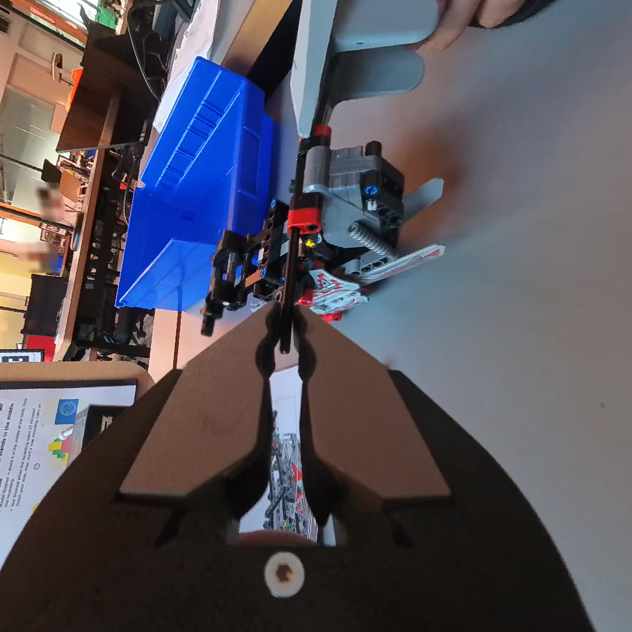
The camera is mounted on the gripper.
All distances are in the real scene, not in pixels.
The direct distance between the spot at pixel (223, 442) and the spot at pixel (71, 28) works out to 7306 mm.
In terms of distance to the camera, between the spot at pixel (467, 171) and the spot at pixel (39, 335) the larger belongs to the spot at pixel (39, 335).
When the spot at pixel (223, 442) and the spot at pixel (436, 158) are compared by distance to the camera, the closer is the spot at pixel (223, 442).
The camera depth at the spot at pixel (71, 28) is 4917 mm.
The camera sees the spot at pixel (379, 335) at a depth of 232 mm.
From the lens, the spot at pixel (320, 295) is about 216 mm away.
The spot at pixel (436, 158) and the spot at pixel (467, 171) sit about 27 mm from each other.
